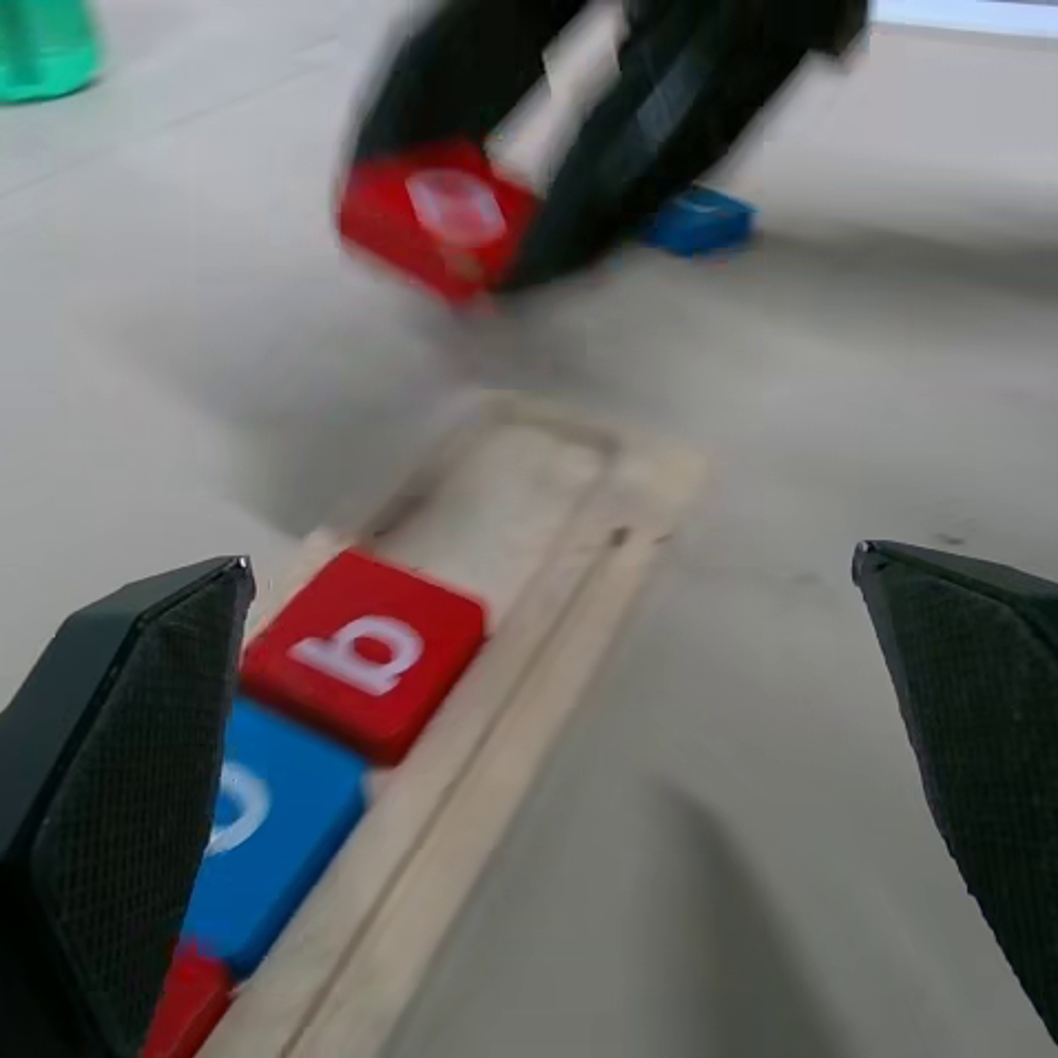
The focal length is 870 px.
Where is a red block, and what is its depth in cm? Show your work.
Position in the image: (370, 647)
Edge pixels: (283, 606), (448, 692)
Apparent size = √((448 - 283)² + (692 - 606)²) = 186 px
True size ≈ 3.2 cm
Distance = focal length × true size / apparent size = 870 × 3.2 / 186 = 15.0 cm
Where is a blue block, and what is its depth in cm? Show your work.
Position in the image: (291, 786)
Edge pixels: (202, 950), (311, 732)
Apparent size = √((311 - 202)² + (950 - 732)²) = 244 px
True size ≈ 3.2 cm
Distance = focal length × true size / apparent size = 870 × 3.2 / 244 = 11.4 cm
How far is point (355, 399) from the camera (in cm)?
21.3
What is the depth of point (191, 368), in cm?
22.2
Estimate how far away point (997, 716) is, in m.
0.076
